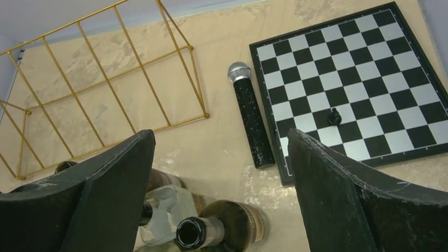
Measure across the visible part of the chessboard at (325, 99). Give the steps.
True size ≈ 31.5 cm
Opposite edges: (265, 113), (435, 74)
Size in the image = √((435 − 265)² + (113 − 74)²) = 174 px
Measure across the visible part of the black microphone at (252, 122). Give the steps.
True size ≈ 22.3 cm
Opposite edges: (236, 62), (264, 167)
Size in the image = √((264 − 236)² + (167 − 62)²) = 109 px
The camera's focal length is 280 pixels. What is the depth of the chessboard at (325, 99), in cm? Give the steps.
Depth = focal length × true size ÷ size in the image = 280 × 31.5 ÷ 174 = 50.7 cm
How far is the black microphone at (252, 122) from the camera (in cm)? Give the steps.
Depth = focal length × true size ÷ size in the image = 280 × 22.3 ÷ 109 = 57.3 cm
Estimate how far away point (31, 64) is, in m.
0.87
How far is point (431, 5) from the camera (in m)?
0.57
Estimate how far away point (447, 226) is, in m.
0.05
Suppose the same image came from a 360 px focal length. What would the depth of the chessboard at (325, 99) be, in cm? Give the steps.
Depth = focal length × true size ÷ size in the image = 360 × 31.5 ÷ 174 = 65.2 cm
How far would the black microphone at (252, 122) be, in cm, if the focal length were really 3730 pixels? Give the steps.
Depth = focal length × true size ÷ size in the image = 3730 × 22.3 ÷ 109 = 763.1 cm
